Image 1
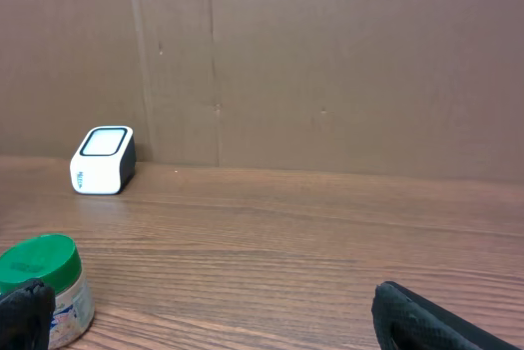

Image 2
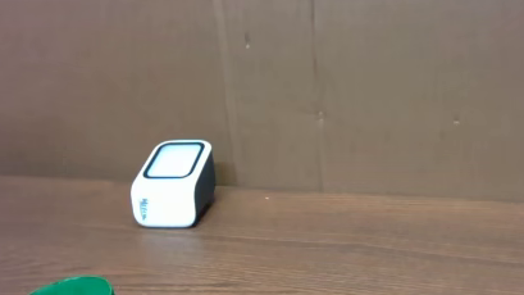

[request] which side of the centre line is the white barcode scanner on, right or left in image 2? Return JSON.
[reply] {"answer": "left"}
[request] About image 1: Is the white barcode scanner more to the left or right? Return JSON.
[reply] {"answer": "left"}
